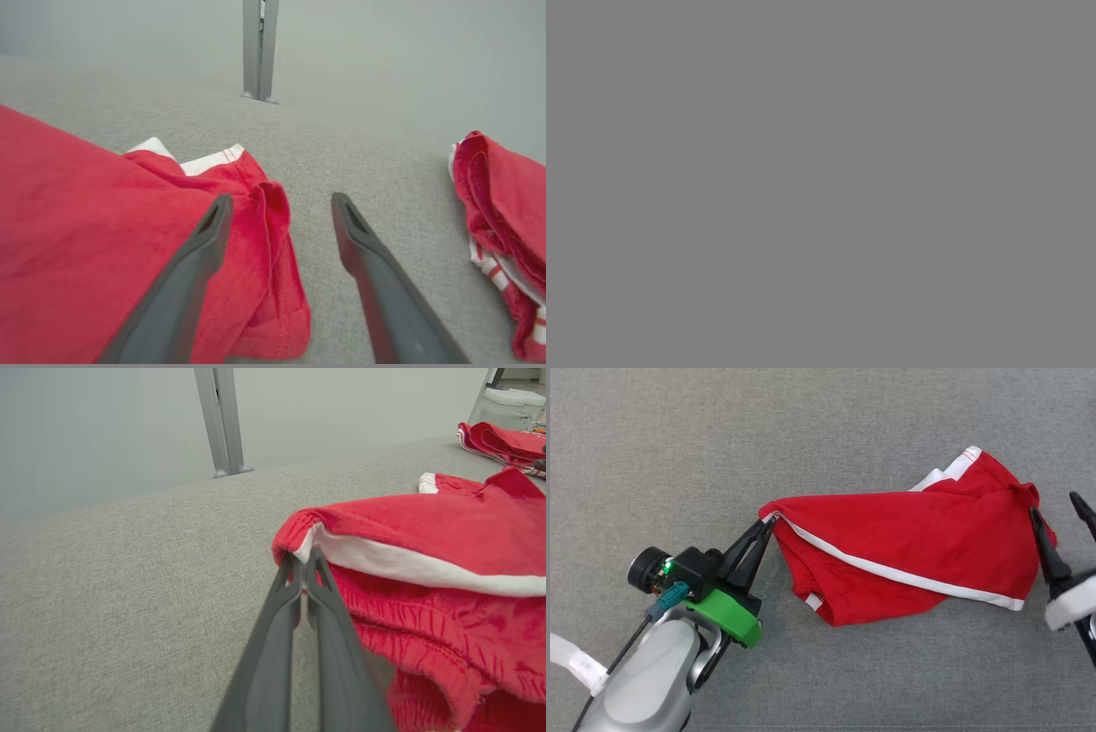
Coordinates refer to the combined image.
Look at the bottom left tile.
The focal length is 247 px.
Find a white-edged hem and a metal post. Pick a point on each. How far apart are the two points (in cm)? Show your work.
White-edged hem: at (303, 557), depth ≈ 9.1 cm
Metal post: at (227, 418), depth ≈ 58.2 cm
Gap in the image plane ≈ 34.2 cm
Depth gap = 58.2 - 9.1 = 49.1 cm
Straight-line distance = sqrt(gap in the image plane^2 + depth gap^2) = sqrt(34.2^2 + 49.1^2) = 59.8 cm
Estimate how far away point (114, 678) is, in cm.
14.1
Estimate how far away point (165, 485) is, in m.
0.607
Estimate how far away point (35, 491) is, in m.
0.488
